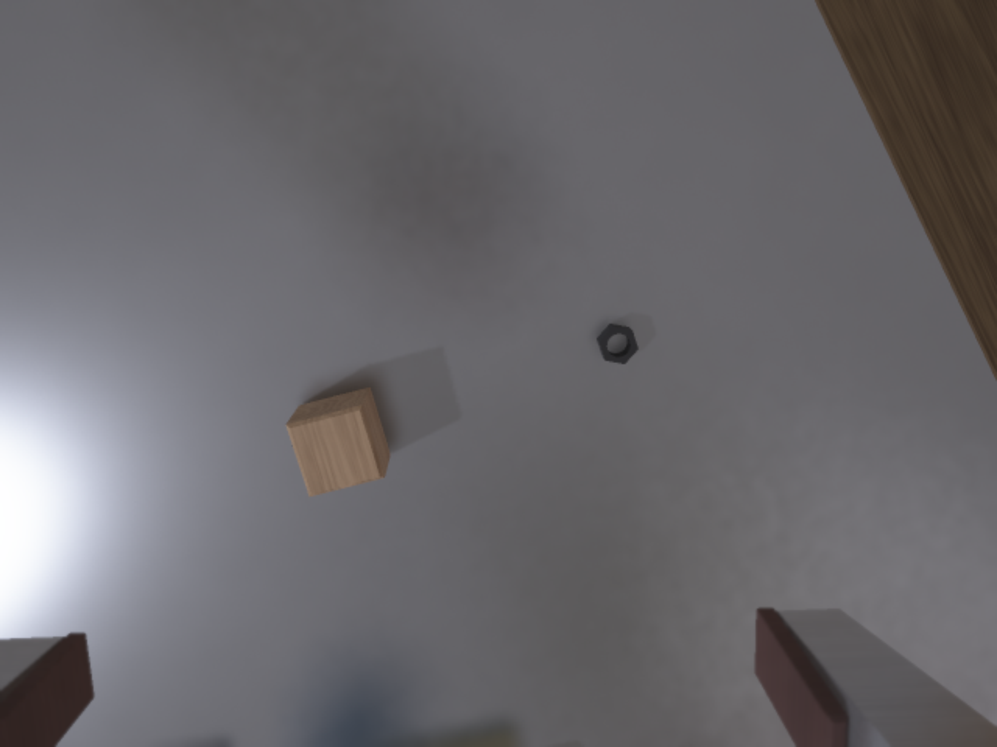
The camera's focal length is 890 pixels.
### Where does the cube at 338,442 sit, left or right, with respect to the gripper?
The cube at 338,442? left.

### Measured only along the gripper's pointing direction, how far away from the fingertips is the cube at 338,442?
7.7 in in the pointing direction.

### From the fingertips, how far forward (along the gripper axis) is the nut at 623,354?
8.6 in.

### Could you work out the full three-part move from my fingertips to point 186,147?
It's 3.8 in to the left, 2.8 in up and 8.5 in forward.

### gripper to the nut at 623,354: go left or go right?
I'd say right.

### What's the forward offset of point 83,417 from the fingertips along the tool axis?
About 8.6 in.

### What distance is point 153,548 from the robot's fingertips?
Roughly 10.4 in.

